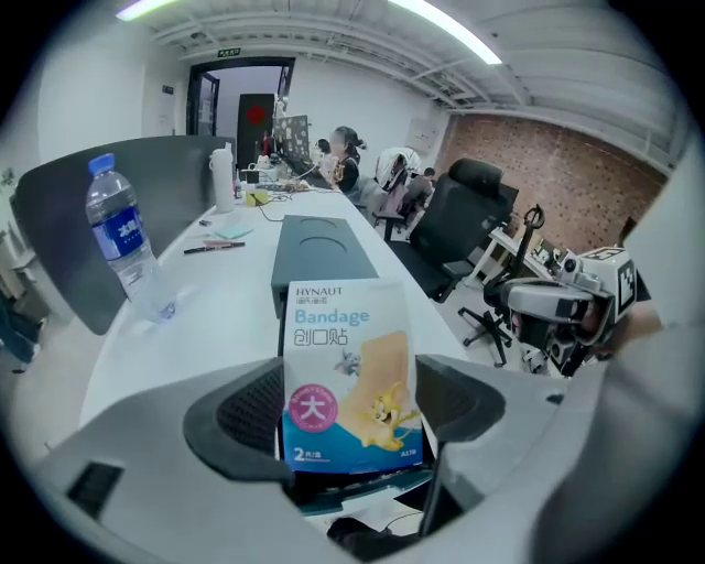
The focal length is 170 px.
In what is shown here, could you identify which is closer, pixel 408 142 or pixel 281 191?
pixel 281 191

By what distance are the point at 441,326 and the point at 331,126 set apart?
3.411m

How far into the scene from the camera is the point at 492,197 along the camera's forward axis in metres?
0.677

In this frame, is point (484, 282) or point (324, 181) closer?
point (324, 181)

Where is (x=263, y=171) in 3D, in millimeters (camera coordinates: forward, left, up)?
(829, 527, 654)

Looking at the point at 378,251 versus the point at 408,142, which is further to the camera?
the point at 408,142

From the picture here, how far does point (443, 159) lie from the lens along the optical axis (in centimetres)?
279.9

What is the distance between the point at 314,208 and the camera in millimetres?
622

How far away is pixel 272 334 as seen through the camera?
208 millimetres

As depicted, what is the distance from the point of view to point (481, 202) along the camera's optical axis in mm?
731

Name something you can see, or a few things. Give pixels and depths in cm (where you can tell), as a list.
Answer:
- small bandage package (349, 373): 8.5 cm
- water bottle (119, 236)
- dark teal container (322, 248): 27.0 cm

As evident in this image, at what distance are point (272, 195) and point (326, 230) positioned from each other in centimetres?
53.6

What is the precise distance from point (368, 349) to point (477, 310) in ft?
6.716

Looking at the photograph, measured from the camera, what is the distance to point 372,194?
1272 mm

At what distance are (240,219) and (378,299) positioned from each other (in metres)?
0.530

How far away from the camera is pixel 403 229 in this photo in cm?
296.4

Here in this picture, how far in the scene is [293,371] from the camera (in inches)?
3.31

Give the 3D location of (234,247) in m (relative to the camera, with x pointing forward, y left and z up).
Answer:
(0.333, 0.270, 0.074)
